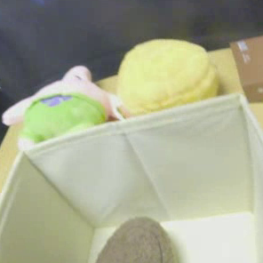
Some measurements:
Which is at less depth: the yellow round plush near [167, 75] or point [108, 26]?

yellow round plush near [167, 75]

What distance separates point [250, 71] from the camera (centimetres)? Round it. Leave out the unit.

45

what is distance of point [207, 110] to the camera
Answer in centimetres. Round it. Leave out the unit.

21

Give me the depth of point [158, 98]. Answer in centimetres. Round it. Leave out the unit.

42

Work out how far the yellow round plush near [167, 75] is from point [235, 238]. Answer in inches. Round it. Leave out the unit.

10

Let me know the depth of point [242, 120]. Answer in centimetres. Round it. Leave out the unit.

21

